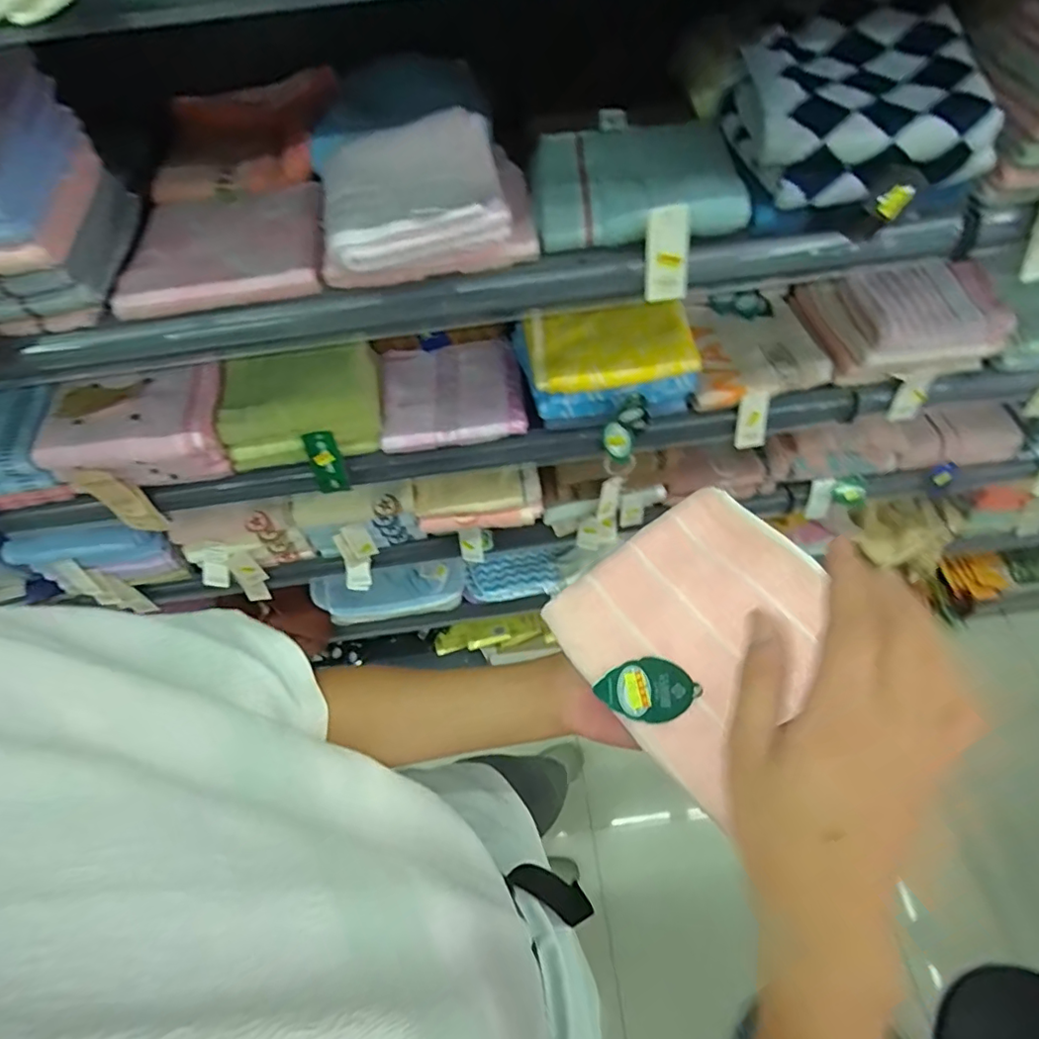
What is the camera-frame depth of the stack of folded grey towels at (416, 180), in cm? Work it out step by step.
Edges: (322, 215), (497, 170)
Actual span parallel to the image plane ≈ 15.8 cm
Apparent span = √((497 - 322)² + (215 - 170)²) = 181 px
Focal length ≈ 550 px
Depth = focal length × actual span / apparent span = 550 × 15.8 / 181 = 48.0 cm
